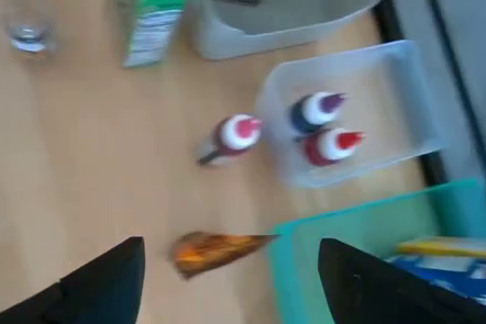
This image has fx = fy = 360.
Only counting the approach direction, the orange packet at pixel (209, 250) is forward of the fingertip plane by 6 inches.
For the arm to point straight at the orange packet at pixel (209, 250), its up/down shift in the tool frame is 4 inches down.
